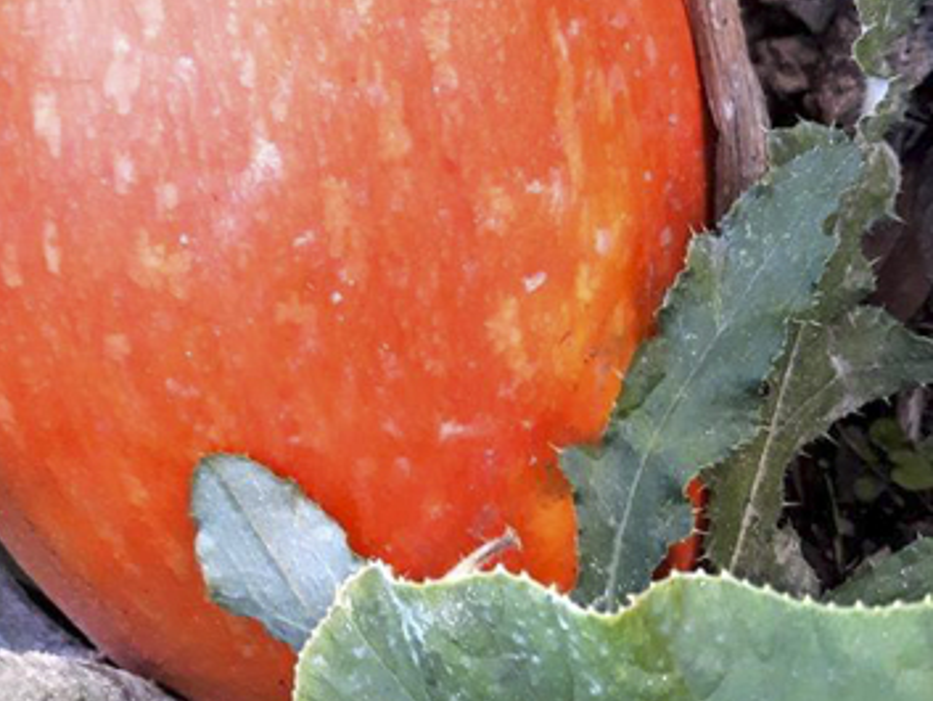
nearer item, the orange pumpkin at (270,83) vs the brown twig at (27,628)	orange pumpkin
